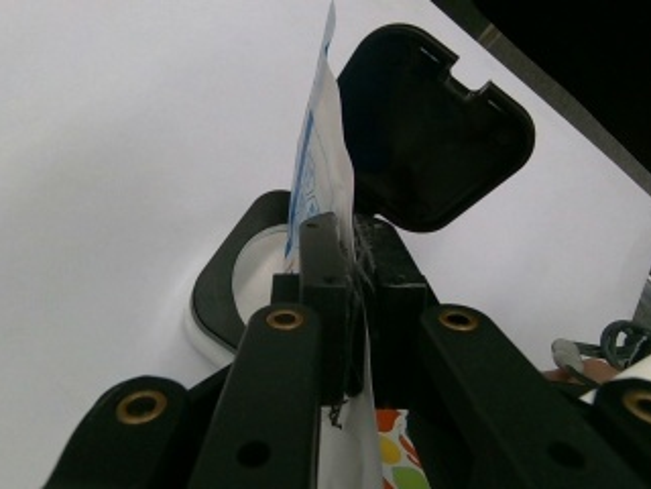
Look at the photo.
**Camera-to-small black box near (239, 272) range (meters)? Number only.**
0.185

**From the camera, how far is the spot at (167, 62) (meters)? Number only.**
0.291

**How far is the small black box near (239, 272) away from the spot at (70, 37) (meters)? Number only.**
0.210

